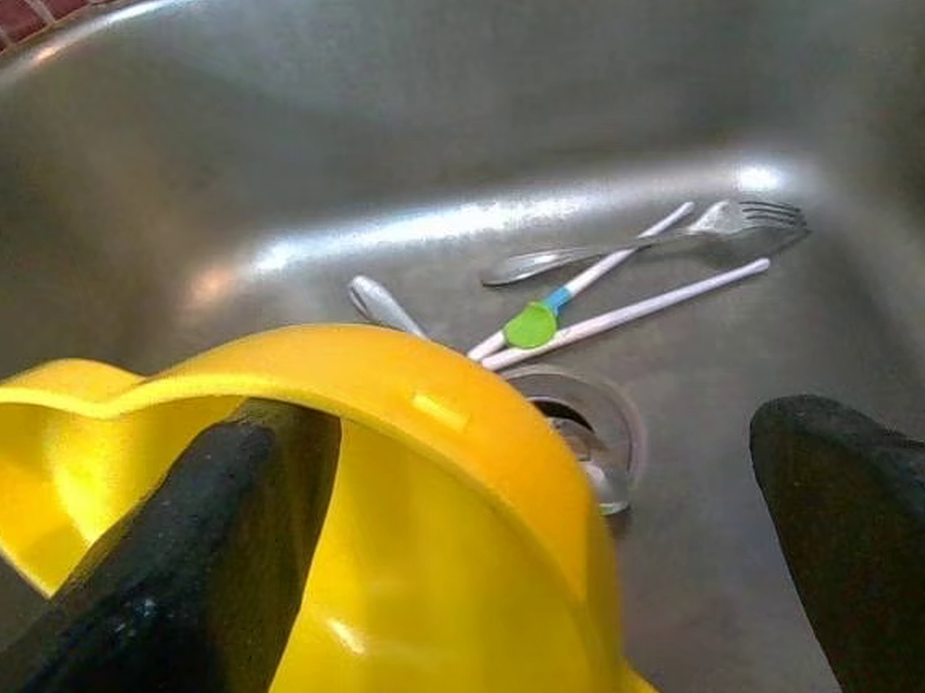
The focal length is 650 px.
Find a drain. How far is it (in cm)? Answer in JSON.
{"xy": [571, 395], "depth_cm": 30.7}
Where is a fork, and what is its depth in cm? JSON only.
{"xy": [729, 217], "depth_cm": 34.8}
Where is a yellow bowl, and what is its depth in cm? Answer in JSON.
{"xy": [456, 641], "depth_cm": 14.3}
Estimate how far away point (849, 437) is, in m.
0.079
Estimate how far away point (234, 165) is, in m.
0.312
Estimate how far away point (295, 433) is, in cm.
8.3
